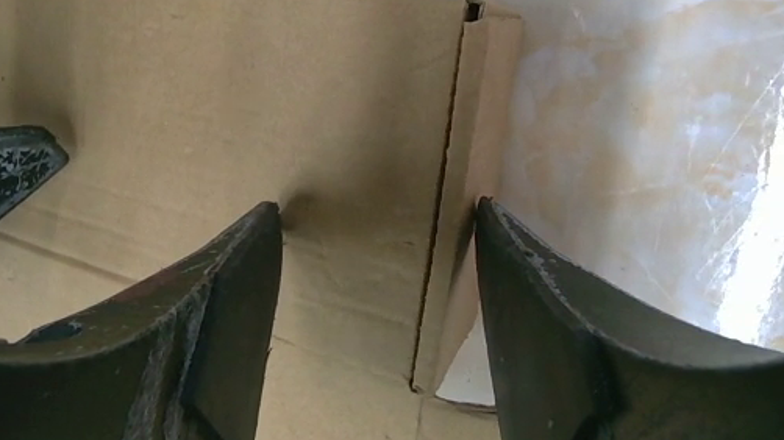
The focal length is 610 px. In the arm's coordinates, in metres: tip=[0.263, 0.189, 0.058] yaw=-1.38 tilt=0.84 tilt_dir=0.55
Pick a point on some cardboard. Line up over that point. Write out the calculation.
Cardboard: at (202, 91)
Spot straight below the gripper: (379, 214)
Gap right in the picture ≈ -0.045 m
Gap up in the picture ≈ 0.029 m
Picture right, in the arm's axes = (cos(yaw), sin(yaw)) = (cos(-1.38), sin(-1.38)) = (0.190, -0.982)
Picture up, in the arm's axes = (-sin(yaw), cos(yaw)) = (0.982, 0.190)
Move = gap right × picture right + gap up × picture up = -0.045 × (0.190, -0.982) + 0.029 × (0.982, 0.190) = (0.020, 0.050) m
New position = tip + move = (0.263, 0.189) + (0.020, 0.050) = (0.283, 0.239) m
Distance to move = √(0.020² + 0.050²) = 0.054 m
Lined up already (within 0.02 m)? 0.054 ≥ 0.02, so no
